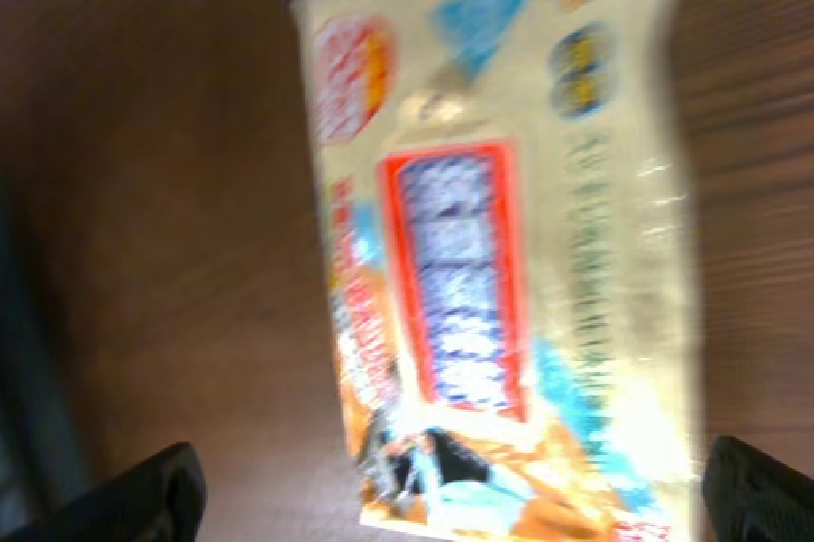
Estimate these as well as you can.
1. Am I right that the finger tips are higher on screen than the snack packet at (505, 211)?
No.
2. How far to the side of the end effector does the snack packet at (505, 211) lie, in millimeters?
Right: 17 mm.
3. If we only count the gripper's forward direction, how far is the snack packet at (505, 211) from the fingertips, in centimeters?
10.0 cm.
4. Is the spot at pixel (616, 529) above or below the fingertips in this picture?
Below.
